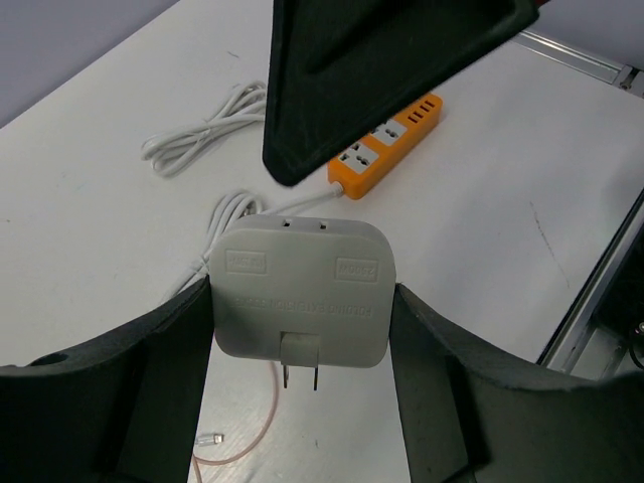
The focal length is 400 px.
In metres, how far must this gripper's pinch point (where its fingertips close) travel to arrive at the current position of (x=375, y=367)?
0.246

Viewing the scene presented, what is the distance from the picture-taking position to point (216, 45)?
0.578 metres

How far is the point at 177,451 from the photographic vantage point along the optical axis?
10.5 centimetres

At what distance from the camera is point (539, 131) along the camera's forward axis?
0.468 m

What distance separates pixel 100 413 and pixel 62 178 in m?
0.525

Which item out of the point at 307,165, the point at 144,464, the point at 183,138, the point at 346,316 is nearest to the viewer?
the point at 144,464

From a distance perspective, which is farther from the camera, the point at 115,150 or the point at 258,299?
the point at 115,150

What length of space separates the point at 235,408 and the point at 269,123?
0.314 m

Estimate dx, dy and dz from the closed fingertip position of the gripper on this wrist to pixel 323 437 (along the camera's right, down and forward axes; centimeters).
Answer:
(0.9, 15.3, 19.7)

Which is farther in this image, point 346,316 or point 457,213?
point 457,213

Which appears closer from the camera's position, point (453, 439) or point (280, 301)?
point (453, 439)

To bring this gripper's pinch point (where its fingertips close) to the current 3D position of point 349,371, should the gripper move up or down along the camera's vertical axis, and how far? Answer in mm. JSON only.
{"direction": "down", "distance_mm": 102}

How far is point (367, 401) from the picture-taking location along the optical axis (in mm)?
356

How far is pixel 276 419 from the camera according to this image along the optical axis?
356 mm

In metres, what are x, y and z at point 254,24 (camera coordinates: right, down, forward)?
(-0.101, -0.332, 0.591)

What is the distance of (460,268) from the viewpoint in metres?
0.403

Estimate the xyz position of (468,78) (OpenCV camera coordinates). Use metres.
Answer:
(0.194, -0.217, 0.513)

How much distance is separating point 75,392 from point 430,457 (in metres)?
0.075

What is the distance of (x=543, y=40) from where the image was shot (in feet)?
1.768

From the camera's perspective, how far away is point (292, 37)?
0.105m

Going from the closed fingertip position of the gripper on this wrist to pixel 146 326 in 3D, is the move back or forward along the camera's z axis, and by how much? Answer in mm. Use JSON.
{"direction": "back", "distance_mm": 53}

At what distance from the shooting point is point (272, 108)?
11.5cm

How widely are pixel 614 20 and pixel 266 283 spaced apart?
2.043 feet

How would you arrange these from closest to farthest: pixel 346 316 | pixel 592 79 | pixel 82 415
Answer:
1. pixel 82 415
2. pixel 346 316
3. pixel 592 79

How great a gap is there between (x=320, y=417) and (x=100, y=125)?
467 millimetres

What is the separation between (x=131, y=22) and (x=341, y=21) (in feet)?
2.130

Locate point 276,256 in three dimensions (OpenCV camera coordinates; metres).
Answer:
(-0.015, 0.004, 0.134)
